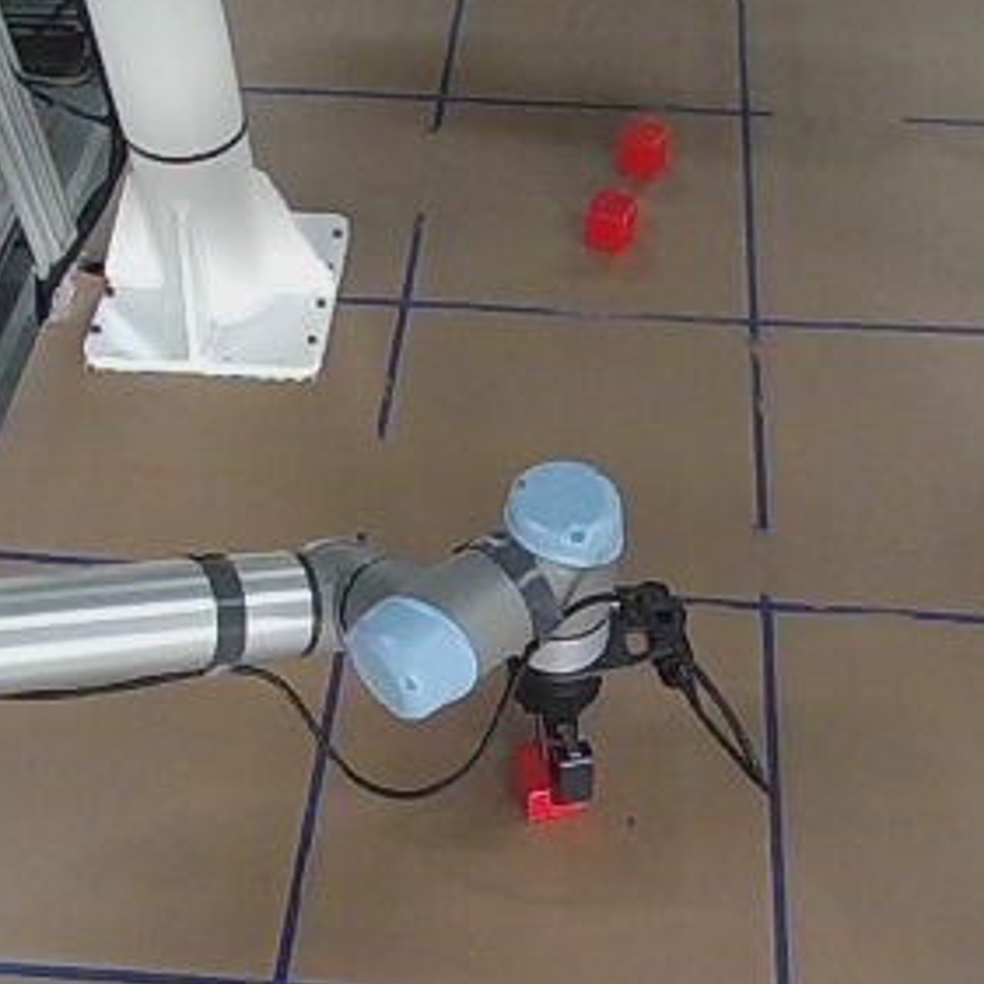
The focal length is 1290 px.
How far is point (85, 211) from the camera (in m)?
1.436
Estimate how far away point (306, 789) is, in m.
1.122
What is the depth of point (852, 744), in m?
1.152
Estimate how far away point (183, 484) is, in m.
1.322
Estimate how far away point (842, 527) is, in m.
1.296
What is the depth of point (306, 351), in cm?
141.2
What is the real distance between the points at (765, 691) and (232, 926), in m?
0.512
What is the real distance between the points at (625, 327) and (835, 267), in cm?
27.2
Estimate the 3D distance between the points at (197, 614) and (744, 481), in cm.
68.0
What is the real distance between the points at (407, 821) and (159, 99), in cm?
72.0
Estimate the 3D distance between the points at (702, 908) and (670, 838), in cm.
6.7
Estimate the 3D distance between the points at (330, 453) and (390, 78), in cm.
67.7
